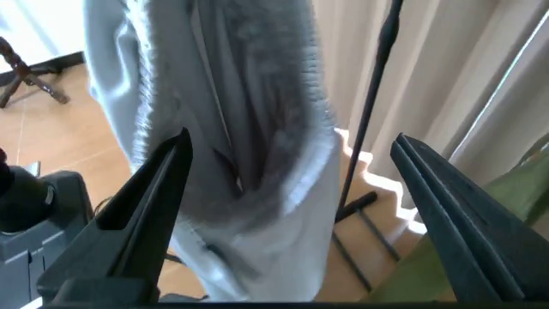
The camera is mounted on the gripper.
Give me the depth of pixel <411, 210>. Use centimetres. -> roughly 105.5 cm
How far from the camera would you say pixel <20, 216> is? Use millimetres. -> roughly 412 mm
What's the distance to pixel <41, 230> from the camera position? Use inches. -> roughly 16.9 in
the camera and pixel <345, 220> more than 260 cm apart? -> no
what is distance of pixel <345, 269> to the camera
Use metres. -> roughly 1.001 m
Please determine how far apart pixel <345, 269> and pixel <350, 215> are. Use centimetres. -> roughly 20.3 cm
